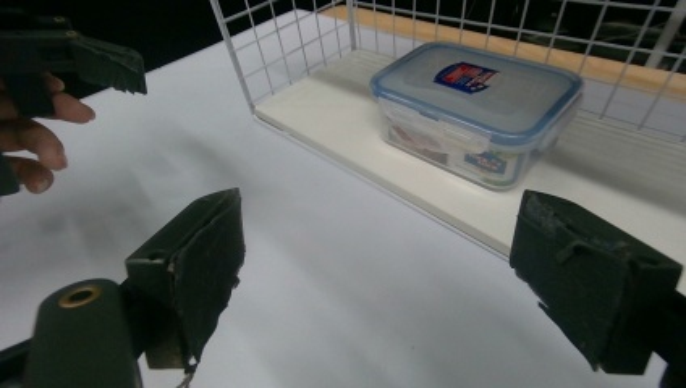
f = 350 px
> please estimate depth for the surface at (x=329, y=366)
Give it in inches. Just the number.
7.2
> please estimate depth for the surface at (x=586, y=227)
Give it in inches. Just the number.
2.9
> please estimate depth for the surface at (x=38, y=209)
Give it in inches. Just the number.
11.8
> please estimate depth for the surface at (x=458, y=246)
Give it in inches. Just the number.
8.8
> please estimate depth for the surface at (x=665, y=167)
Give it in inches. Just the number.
9.0
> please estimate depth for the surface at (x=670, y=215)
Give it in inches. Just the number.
8.0
